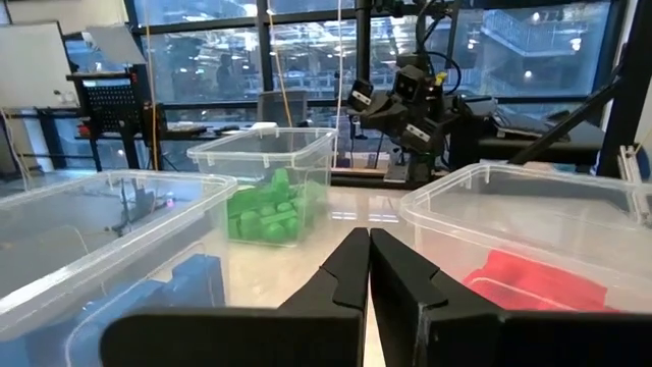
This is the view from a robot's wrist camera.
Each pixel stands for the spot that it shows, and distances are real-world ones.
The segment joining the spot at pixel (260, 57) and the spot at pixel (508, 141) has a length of 308.1 cm.
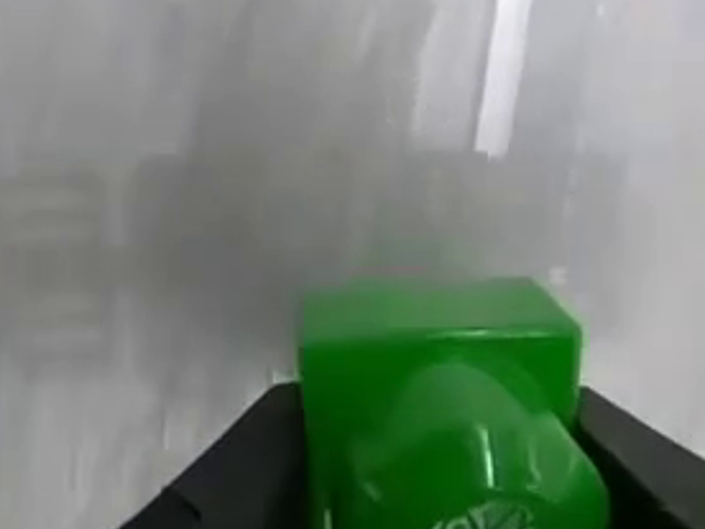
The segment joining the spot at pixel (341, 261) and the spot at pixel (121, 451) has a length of 4.7 cm.
